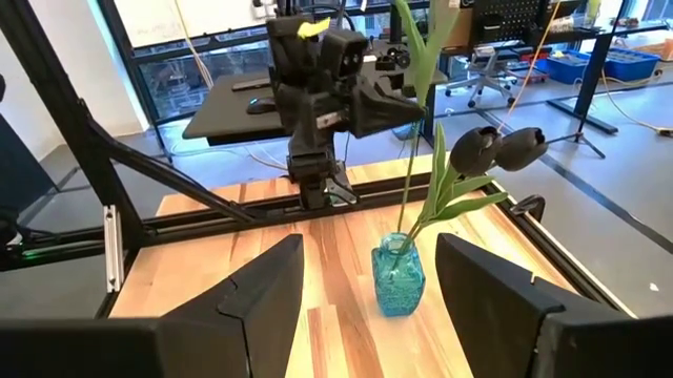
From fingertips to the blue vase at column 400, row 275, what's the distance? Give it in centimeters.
35.9

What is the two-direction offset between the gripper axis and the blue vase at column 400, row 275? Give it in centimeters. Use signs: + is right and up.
6.4, -20.9

